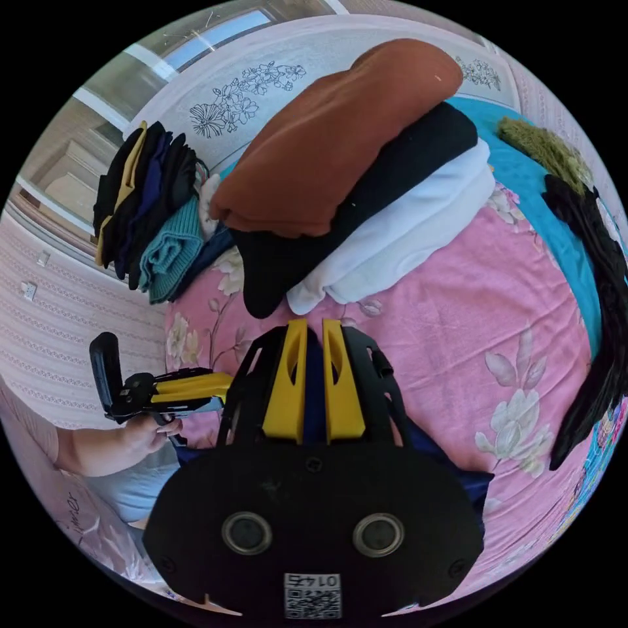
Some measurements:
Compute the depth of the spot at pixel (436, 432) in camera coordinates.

I'd say 127mm.

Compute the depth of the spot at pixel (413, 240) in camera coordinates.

I'd say 132mm.

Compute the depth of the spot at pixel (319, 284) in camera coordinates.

I'd say 157mm.

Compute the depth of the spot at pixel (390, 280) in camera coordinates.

I'd say 159mm.

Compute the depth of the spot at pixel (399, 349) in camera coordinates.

I'd say 159mm.

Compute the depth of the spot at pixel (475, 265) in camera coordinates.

I'd say 146mm.

